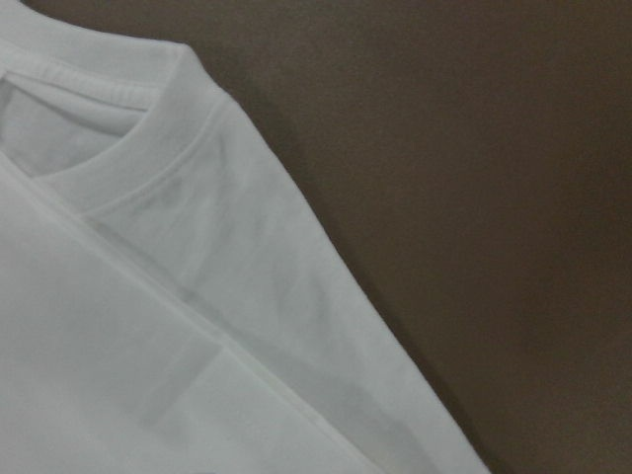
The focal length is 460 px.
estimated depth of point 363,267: 0.173 meters
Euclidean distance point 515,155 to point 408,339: 0.078 meters
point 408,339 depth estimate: 0.171 meters
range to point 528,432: 0.166 meters
